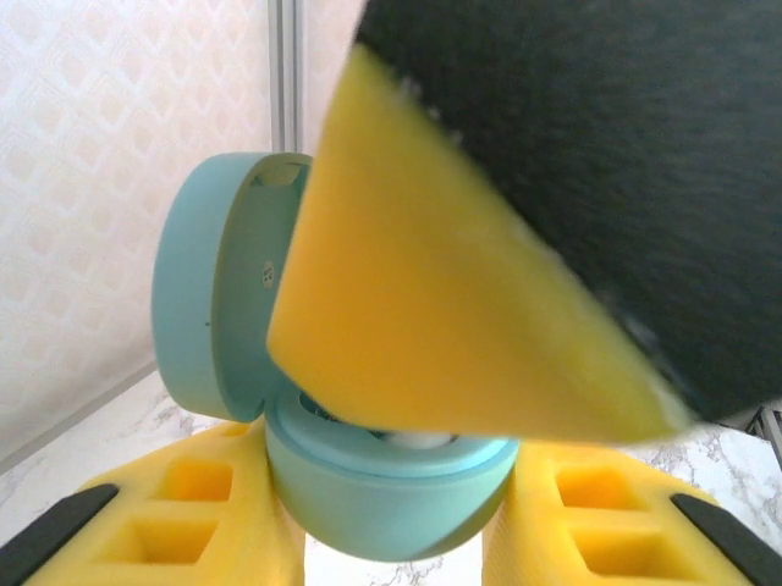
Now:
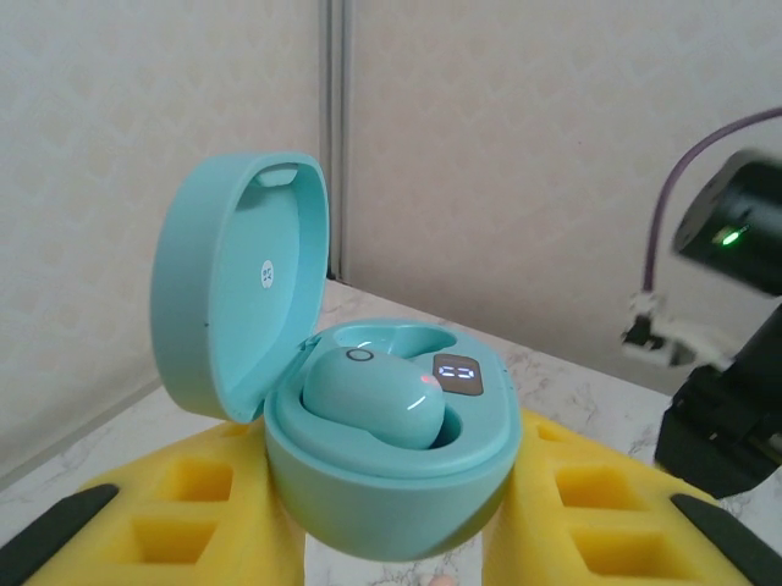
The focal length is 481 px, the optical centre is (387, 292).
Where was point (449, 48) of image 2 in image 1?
hidden
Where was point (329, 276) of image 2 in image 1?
hidden
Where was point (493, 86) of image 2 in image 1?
hidden
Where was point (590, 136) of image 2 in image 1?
hidden
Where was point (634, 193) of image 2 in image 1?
hidden
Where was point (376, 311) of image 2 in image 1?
hidden
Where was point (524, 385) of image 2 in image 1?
hidden
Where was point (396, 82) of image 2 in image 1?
hidden
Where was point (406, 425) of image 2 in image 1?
moved
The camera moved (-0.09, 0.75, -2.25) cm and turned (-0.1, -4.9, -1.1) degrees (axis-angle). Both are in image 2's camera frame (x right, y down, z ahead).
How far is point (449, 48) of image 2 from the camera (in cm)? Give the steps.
In image 1: hidden, so can't triangulate
Depth by eye ≈ 63.9 cm
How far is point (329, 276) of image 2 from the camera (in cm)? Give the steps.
In image 1: hidden, so can't triangulate
Depth by eye ≈ 88.5 cm
